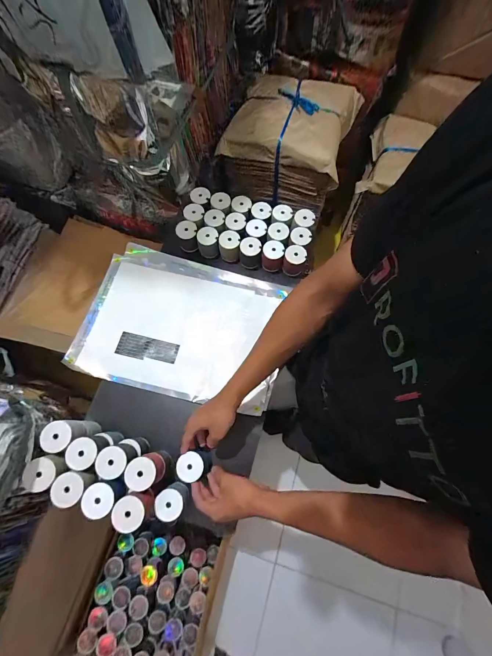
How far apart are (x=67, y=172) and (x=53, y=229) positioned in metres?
0.20

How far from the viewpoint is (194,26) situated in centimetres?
66.5

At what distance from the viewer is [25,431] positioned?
0.51 meters

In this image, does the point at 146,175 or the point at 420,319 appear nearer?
the point at 420,319

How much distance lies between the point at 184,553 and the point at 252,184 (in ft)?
4.52

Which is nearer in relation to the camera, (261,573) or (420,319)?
(420,319)

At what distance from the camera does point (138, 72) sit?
52.2cm

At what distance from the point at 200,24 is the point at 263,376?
843mm

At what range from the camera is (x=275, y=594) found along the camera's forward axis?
1286 mm

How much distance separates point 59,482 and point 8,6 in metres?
0.78

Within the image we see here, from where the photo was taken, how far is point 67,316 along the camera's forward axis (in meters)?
0.82

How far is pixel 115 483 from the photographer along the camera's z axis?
510mm

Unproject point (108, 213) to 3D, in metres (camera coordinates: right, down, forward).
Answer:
(-0.459, -0.383, 0.948)

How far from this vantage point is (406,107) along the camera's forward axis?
1.11 m

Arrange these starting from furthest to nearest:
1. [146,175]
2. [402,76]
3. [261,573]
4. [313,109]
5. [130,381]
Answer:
[261,573]
[402,76]
[313,109]
[146,175]
[130,381]

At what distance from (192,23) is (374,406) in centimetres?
91.1

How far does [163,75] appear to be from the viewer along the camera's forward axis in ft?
1.78

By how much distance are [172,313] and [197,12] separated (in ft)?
2.29

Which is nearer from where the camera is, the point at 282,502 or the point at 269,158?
the point at 282,502

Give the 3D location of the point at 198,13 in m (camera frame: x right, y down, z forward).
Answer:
(-0.110, -0.733, 0.659)

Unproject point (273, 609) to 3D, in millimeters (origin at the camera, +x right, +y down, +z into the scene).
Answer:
(120, 1241, 1247)

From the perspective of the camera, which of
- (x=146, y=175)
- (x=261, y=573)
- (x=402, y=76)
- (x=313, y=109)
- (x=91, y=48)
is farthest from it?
(x=261, y=573)

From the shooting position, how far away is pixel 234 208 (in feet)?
2.52
